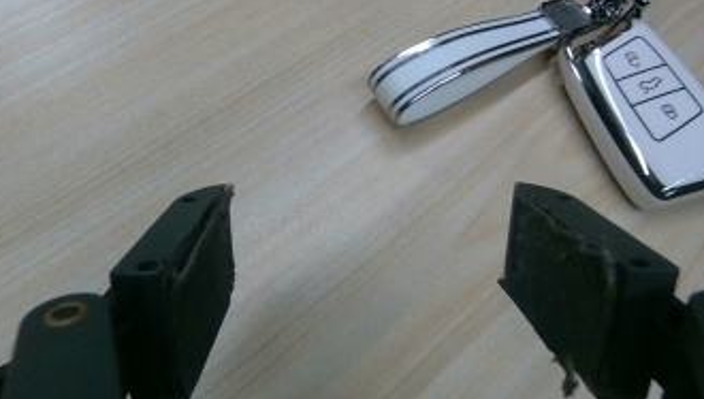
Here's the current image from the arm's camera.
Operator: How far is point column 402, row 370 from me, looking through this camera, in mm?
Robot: 125 millimetres
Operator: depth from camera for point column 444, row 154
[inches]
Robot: 6.1 inches
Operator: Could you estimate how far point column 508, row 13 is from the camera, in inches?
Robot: 7.2 inches
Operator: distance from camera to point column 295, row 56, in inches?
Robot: 6.5 inches
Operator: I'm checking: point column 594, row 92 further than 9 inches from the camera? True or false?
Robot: false
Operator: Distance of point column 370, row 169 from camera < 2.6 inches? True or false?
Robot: false
